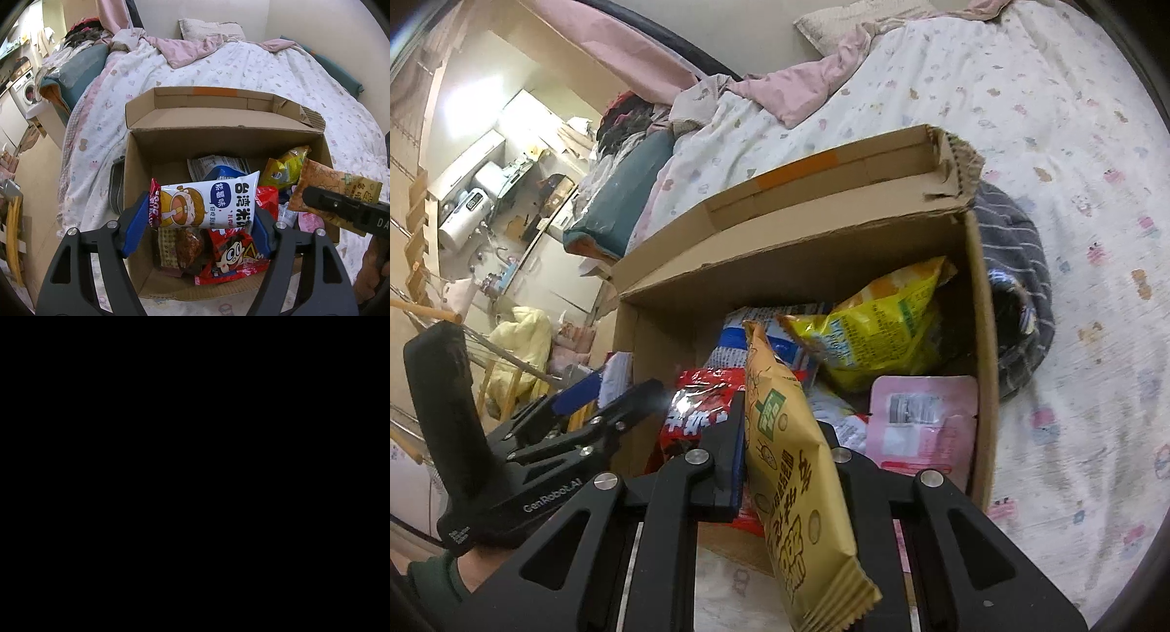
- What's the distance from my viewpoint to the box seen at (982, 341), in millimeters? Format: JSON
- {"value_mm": 105}
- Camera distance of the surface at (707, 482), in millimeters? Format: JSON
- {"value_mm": 74}
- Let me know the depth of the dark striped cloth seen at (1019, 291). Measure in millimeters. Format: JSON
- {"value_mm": 133}
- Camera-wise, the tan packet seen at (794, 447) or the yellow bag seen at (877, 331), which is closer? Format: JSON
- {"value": "tan packet"}
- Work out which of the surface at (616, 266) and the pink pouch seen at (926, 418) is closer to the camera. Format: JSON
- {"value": "pink pouch seen at (926, 418)"}
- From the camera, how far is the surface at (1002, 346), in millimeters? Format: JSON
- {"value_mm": 144}
